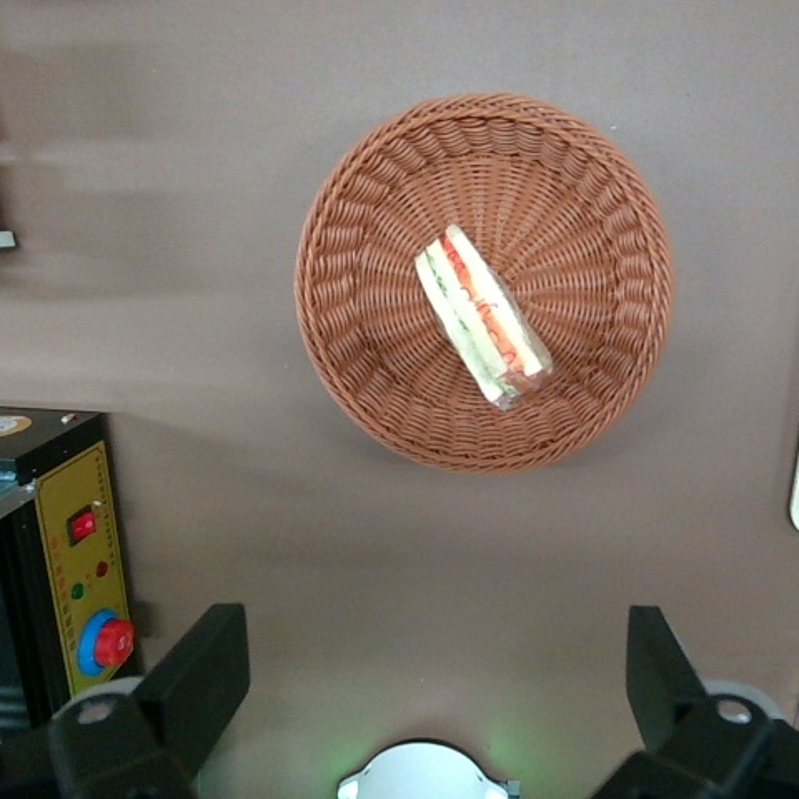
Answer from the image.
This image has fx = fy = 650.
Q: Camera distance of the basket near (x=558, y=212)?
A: 51.8 centimeters.
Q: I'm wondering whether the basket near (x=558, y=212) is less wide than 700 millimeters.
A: Yep.
